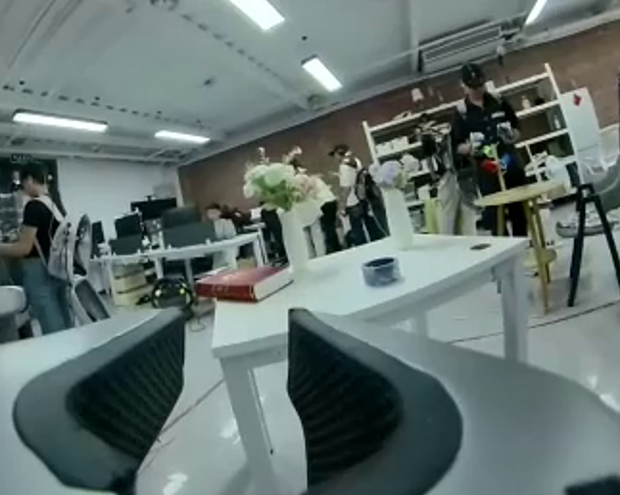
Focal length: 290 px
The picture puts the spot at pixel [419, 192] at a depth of 4.28 metres.
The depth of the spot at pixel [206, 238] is 2.87 metres.
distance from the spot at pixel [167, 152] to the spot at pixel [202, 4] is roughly 3.05 metres
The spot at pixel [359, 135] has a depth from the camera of 4.57 metres.
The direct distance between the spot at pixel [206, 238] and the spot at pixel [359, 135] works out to 3.09 metres.
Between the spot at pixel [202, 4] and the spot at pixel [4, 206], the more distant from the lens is the spot at pixel [4, 206].
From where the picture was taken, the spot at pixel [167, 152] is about 4.38 metres away.
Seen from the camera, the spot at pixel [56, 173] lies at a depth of 3.25 metres.
